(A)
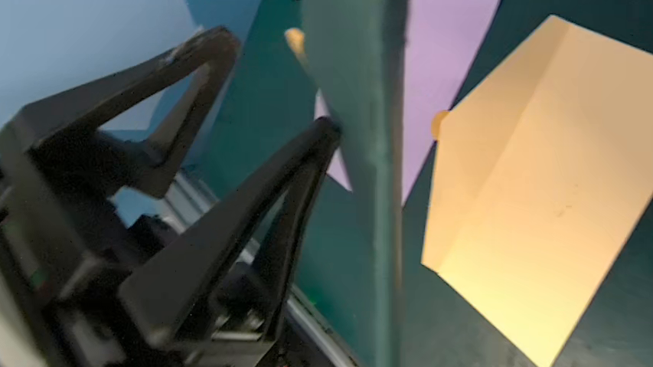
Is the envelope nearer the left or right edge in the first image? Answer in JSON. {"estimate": "right"}
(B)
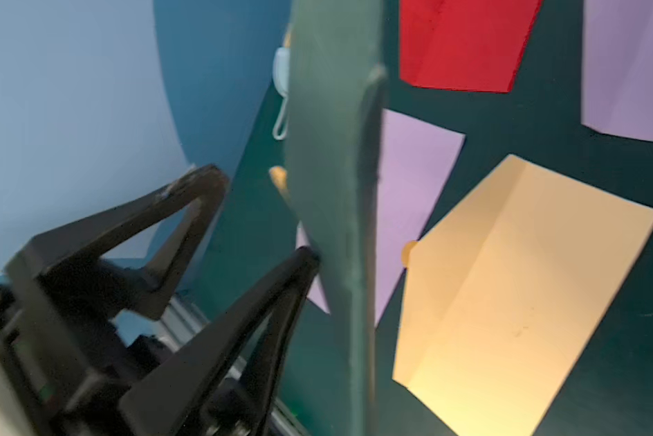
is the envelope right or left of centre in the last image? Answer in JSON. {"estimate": "right"}
